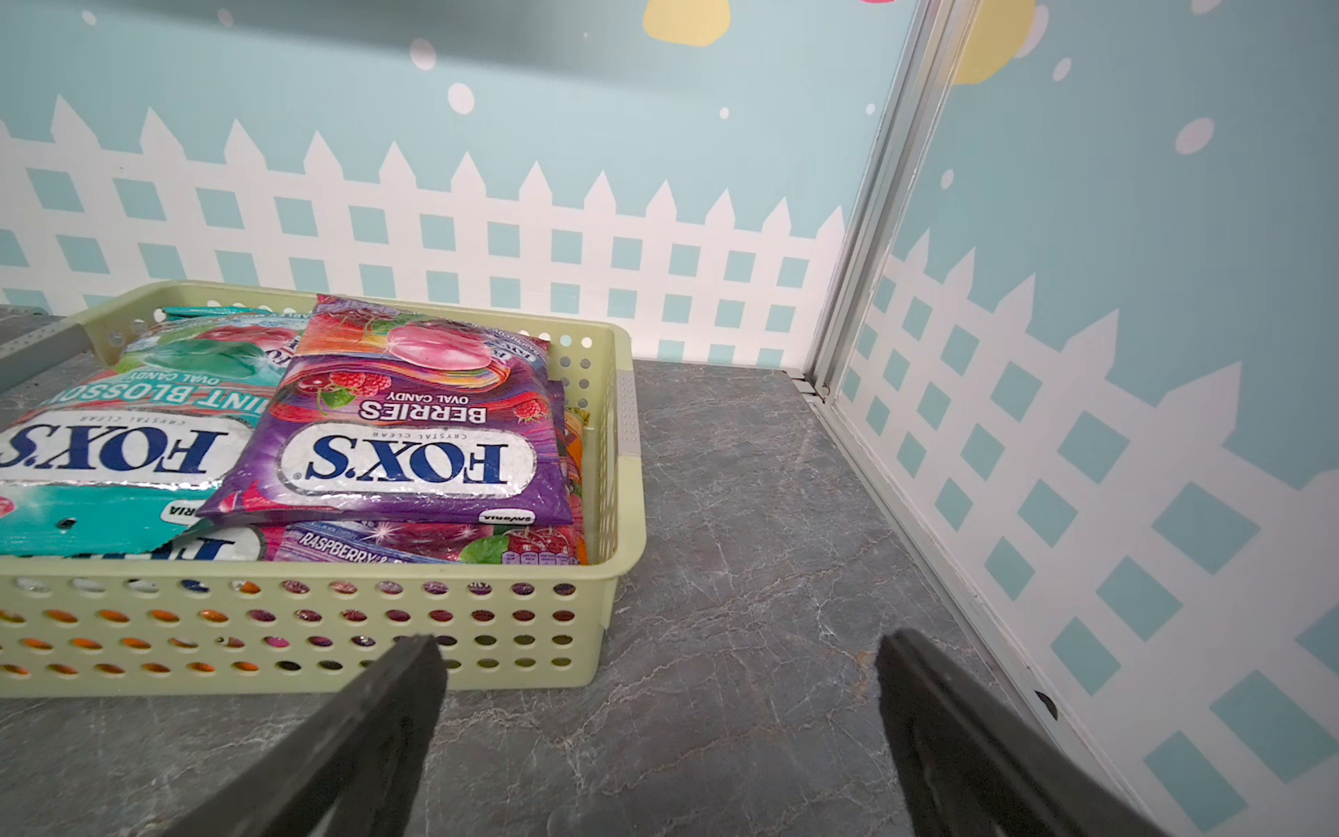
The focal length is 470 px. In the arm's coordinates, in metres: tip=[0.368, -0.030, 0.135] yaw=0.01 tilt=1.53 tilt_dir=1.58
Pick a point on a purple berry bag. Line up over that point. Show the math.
Purple berry bag: pixel (406, 425)
Going straight down, the gripper lands: below the picture
Error right in the picture ≈ -0.115 m
Error up in the picture ≈ 0.124 m
Picture right, in the arm's axes = (cos(yaw), sin(yaw)) = (cos(0.01), sin(0.01)) = (1.000, 0.010)
Picture up, in the arm's axes = (-sin(yaw), cos(yaw)) = (-0.010, 1.000)
Move = error right × picture right + error up × picture up = -0.115 × (1.000, 0.010) + 0.124 × (-0.010, 1.000) = (-0.116, 0.123) m
New position = tip + move = (0.368, -0.030) + (-0.116, 0.123) = (0.252, 0.093) m
Distance to move = √((-0.116)² + 0.123²) = 0.169 m
Lined up before moving (within 0.02 m)? 0.169 ≥ 0.02, so no
